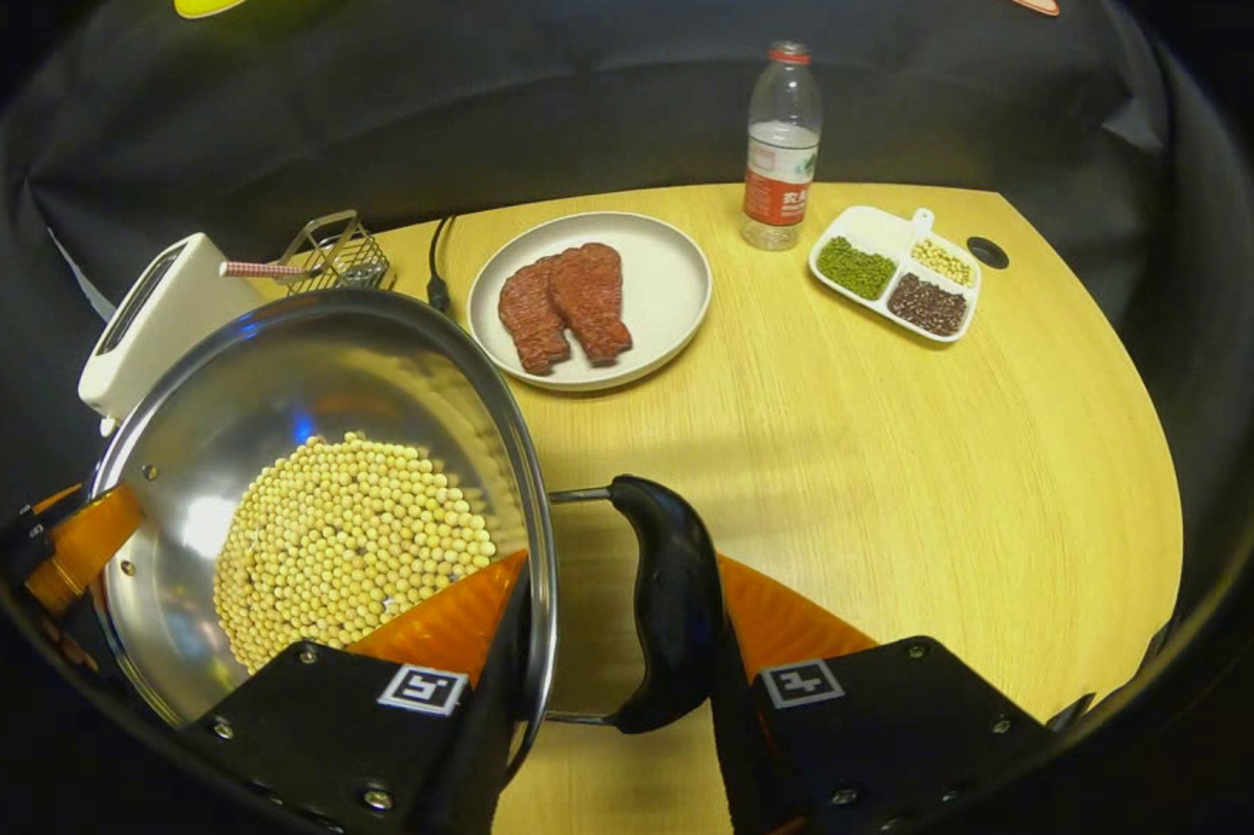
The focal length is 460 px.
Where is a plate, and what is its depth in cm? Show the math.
Location: (666, 278)
Opposite edges: (467, 301), (709, 301)
Apparent size = 709 - 467 = 242 px
Physical size ≈ 20.8 cm
Distance = focal length · physical size / apparent size = 460 · 20.8 / 242 = 39.5 cm
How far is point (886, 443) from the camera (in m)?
0.276
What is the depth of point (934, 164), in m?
0.418
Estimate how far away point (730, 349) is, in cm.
35.0
